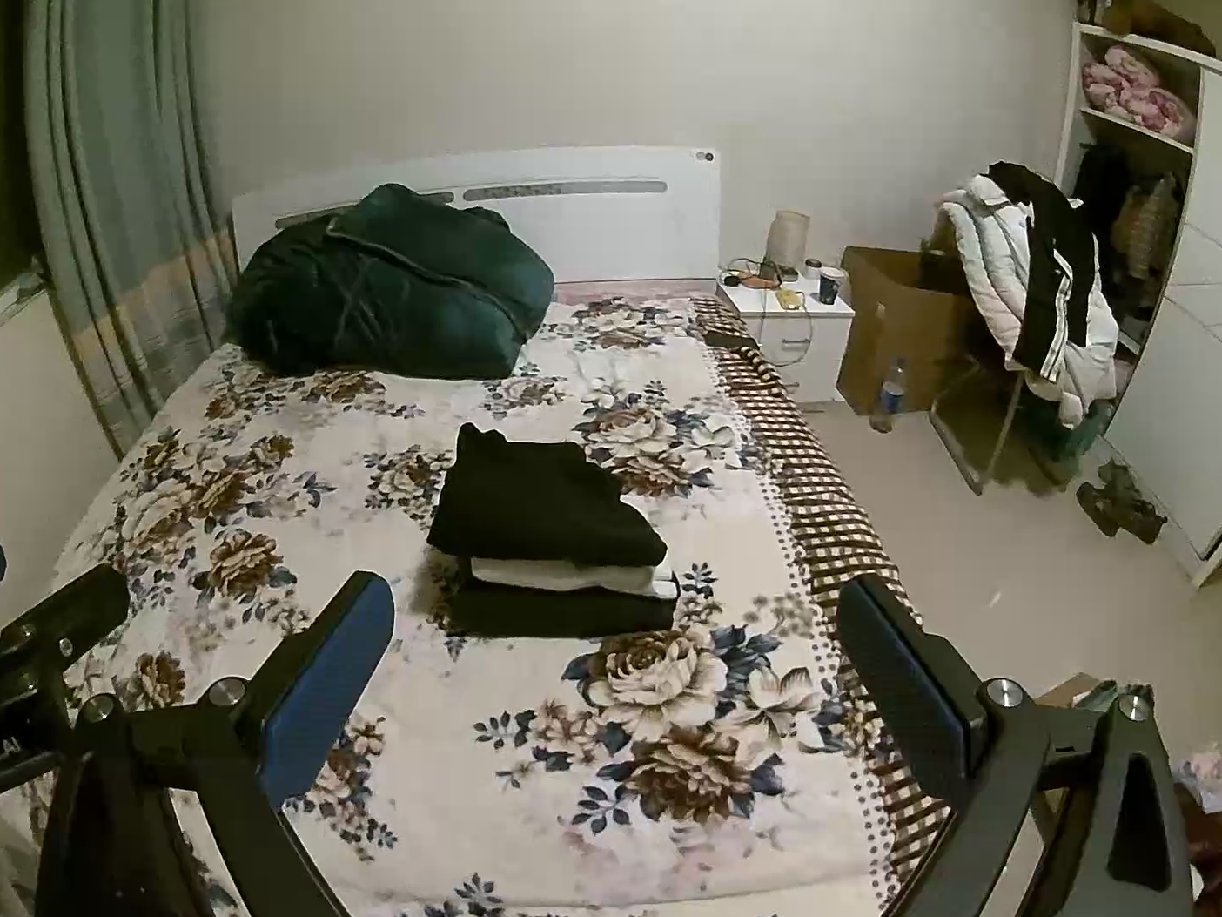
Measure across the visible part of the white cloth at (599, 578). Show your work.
Actual size ≈ 31.2 cm
Edge pixels: (478, 578), (674, 579)
Size in pixels = sqrt((674 - 478)^2 + (579 - 578)^2) = 196 px
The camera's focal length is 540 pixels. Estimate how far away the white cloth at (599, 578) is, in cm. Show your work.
Distance from the camera = focal length * actual size / size in pixels = 540 * 31.2 / 196 = 86.0 cm
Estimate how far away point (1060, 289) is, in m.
1.283
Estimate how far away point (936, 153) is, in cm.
178.2
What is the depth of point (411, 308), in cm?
141.8
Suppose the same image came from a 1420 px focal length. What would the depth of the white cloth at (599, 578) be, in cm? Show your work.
Distance from the camera = focal length * actual size / size in pixels = 1420 * 31.2 / 196 = 226.0 cm
